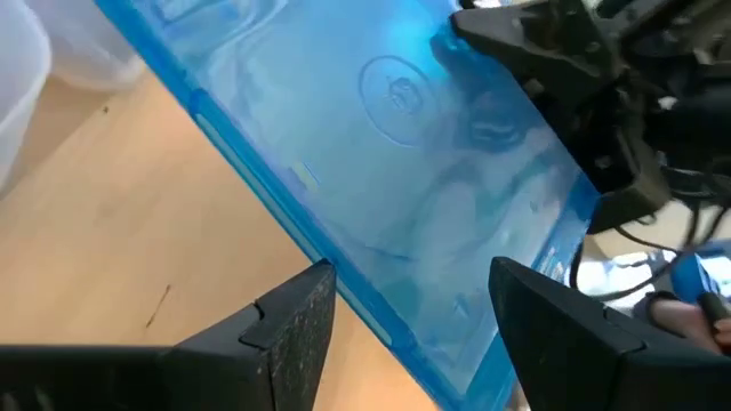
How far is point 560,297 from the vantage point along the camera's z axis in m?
0.074

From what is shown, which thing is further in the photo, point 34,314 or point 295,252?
point 295,252

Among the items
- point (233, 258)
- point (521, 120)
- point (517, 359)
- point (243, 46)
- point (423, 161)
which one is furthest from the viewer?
point (233, 258)

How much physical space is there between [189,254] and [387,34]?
149 millimetres

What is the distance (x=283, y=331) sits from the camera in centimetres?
6.5

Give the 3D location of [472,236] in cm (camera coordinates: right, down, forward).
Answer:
(3.9, 1.0, 13.9)

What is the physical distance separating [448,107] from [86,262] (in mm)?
176

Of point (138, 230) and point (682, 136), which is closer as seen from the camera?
point (138, 230)

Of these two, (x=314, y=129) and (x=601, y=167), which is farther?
(x=601, y=167)

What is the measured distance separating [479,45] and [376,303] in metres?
0.133

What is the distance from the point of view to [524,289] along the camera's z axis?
0.266 ft

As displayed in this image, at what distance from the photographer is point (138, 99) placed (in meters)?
0.204

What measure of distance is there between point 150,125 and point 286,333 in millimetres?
188

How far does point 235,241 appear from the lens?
218mm

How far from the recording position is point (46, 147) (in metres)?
0.170

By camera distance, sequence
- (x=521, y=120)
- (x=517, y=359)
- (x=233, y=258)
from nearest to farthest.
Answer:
(x=517, y=359) < (x=521, y=120) < (x=233, y=258)

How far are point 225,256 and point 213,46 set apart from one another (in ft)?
0.437

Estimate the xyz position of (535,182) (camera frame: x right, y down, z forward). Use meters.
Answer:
(0.076, -0.013, 0.169)

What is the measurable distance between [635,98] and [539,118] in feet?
0.227

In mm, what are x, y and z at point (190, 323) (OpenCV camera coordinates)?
(-92, 58, 189)

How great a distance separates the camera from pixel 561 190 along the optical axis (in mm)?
178

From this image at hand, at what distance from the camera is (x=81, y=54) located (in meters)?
0.190

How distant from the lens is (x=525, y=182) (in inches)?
6.52
